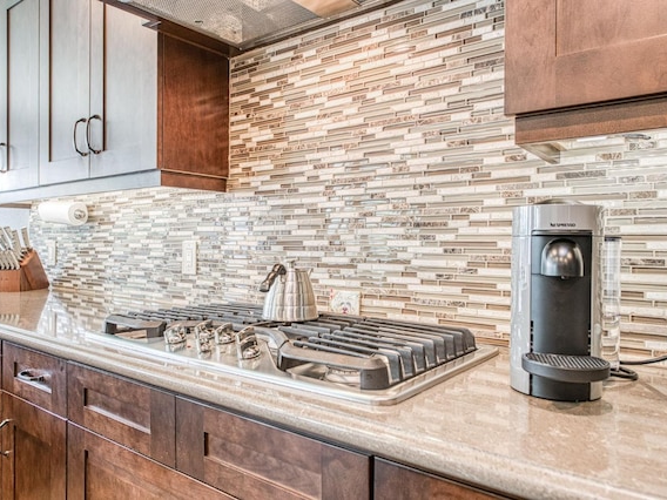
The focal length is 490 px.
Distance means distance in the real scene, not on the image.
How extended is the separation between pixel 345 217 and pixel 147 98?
0.71m

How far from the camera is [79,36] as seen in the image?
170 cm

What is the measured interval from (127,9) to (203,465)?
1.15 meters

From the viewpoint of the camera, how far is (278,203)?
1.53 m

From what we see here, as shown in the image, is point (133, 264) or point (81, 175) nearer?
point (81, 175)

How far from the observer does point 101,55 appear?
1615 mm

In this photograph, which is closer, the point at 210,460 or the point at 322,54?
the point at 210,460

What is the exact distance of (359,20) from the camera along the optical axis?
1.34 meters

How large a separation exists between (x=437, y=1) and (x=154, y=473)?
47.9 inches

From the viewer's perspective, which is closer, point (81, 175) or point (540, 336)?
point (540, 336)

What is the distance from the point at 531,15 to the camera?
30.3 inches

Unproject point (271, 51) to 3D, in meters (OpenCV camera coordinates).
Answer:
(-0.20, -0.63, 1.54)

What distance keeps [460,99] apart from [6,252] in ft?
7.41

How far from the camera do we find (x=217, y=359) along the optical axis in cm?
92

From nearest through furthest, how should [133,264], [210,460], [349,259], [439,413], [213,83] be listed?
[439,413] < [210,460] < [349,259] < [213,83] < [133,264]

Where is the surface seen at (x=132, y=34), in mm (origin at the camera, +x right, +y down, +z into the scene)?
(-626, -669, 1501)

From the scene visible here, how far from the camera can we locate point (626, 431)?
2.05 feet

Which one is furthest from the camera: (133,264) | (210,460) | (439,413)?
(133,264)

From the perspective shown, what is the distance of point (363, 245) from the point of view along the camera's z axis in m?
1.34

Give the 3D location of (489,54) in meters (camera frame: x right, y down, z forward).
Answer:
(0.36, -0.45, 1.13)

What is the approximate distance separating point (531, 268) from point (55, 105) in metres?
1.82

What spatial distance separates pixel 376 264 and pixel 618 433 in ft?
2.50
